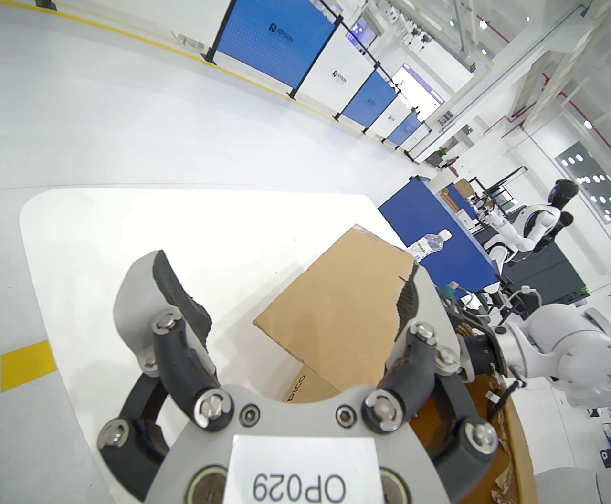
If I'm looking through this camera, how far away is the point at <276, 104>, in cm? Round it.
283

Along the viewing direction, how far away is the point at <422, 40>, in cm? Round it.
510

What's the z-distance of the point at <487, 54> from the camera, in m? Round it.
4.61

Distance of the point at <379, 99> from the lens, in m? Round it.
4.43

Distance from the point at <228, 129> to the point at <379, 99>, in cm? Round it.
399

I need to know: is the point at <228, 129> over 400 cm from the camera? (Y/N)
N.

